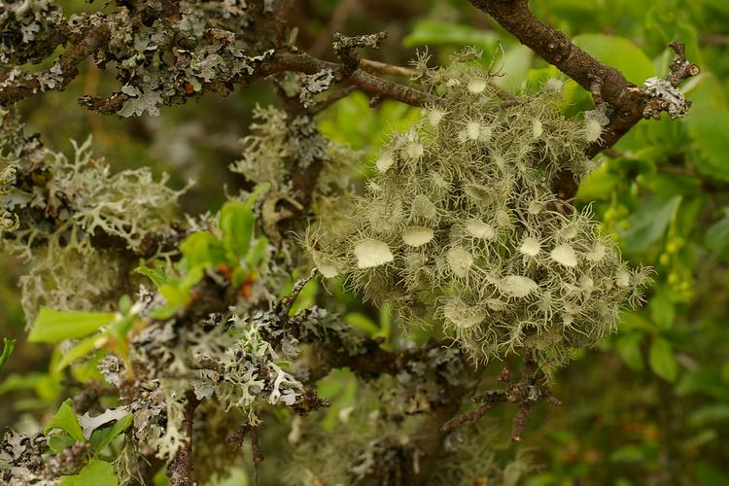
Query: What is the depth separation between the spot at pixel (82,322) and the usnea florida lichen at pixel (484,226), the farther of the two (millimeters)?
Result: by 35 mm
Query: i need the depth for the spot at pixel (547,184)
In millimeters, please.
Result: 252 mm.
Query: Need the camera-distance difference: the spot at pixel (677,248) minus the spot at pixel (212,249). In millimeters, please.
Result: My estimate is 133 mm.
